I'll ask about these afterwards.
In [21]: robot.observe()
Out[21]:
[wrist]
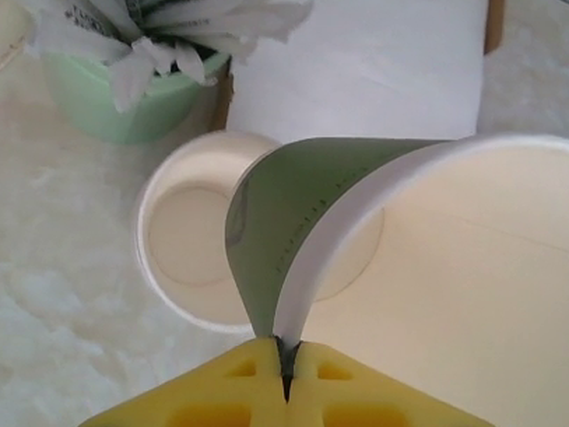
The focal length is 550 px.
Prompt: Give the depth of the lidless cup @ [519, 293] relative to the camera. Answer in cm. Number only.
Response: 14.7

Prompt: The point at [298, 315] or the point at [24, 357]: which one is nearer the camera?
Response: point at [298, 315]

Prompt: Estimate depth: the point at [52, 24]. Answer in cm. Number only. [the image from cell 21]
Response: 17.8

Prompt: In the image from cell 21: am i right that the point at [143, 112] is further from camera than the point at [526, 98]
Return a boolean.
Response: False

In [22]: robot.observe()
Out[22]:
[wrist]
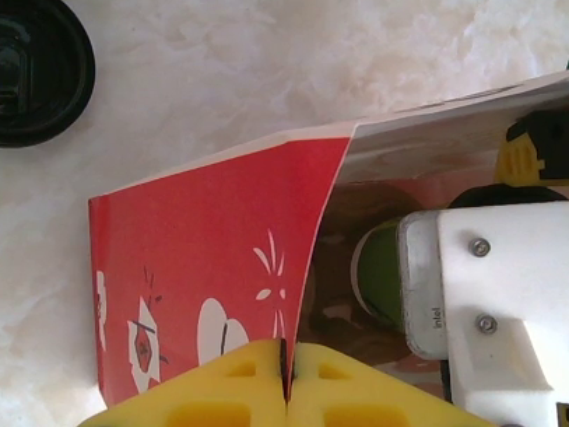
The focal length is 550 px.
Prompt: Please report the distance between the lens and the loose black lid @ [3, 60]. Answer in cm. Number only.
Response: 29.7

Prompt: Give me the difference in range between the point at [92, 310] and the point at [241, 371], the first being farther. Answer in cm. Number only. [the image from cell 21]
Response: 28.8

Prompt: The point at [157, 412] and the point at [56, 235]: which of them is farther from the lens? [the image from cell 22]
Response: point at [56, 235]

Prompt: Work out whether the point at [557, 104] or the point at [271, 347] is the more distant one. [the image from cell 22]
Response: point at [557, 104]

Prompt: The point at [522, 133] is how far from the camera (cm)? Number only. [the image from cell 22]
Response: 20.9

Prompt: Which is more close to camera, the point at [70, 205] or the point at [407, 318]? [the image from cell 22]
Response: point at [407, 318]

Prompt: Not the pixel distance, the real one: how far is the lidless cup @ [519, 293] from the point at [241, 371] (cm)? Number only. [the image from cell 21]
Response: 9.3

